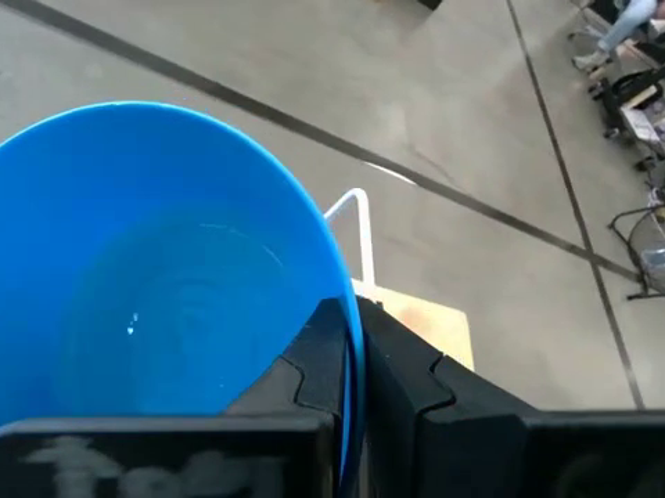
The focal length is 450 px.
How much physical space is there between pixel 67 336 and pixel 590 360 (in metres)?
2.343

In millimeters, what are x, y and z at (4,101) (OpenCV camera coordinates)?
(-861, -388, 1135)

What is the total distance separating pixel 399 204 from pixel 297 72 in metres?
0.686

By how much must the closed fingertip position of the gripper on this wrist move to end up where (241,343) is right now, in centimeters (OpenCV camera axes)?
(-3.5, 1.2, 3.5)

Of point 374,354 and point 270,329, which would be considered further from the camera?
point 270,329

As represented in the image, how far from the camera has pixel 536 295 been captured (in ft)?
6.778

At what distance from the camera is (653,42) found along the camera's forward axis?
11.358ft

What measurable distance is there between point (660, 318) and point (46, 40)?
10.361 feet

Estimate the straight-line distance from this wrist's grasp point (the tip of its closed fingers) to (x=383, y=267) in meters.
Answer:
1.531

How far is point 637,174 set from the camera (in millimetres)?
3398

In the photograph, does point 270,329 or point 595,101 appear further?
point 595,101

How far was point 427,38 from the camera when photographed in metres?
2.606

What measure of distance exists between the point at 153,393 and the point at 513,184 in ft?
8.136

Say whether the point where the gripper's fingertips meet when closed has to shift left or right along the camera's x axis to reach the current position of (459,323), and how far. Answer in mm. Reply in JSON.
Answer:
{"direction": "right", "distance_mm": 103}

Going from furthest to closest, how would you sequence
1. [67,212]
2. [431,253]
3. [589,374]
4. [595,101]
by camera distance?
[595,101] → [589,374] → [431,253] → [67,212]

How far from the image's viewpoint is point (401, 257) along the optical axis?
1.701 meters

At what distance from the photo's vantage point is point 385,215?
1.759m

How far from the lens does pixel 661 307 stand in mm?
2667

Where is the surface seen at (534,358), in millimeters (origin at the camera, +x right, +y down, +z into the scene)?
(817, 447, 1862)

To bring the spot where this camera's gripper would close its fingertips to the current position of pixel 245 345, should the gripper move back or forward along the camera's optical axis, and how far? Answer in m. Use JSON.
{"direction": "forward", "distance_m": 0.035}

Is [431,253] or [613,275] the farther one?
[613,275]

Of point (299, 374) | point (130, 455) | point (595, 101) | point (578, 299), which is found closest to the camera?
point (130, 455)

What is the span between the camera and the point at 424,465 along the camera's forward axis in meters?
0.061

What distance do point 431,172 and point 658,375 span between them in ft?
5.153

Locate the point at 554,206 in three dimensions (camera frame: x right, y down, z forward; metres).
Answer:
(1.218, -0.233, 2.519)

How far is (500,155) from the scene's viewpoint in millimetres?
2453

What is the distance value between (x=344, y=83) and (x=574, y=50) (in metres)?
2.941
